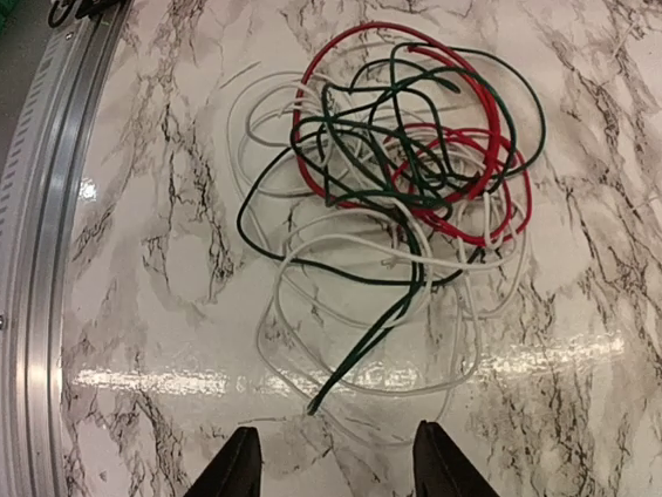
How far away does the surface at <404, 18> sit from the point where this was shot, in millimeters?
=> Close to 201 millimeters.
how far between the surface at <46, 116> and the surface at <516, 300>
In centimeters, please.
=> Roughly 36.9 centimeters in a straight line.
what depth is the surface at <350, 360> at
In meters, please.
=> Somewhere near 0.158 meters.
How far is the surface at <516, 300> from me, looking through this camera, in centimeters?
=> It's 14.8 centimeters away.
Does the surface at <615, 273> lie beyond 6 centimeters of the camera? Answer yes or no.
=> Yes.
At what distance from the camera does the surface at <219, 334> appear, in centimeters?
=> 17.6 centimeters, roughly.
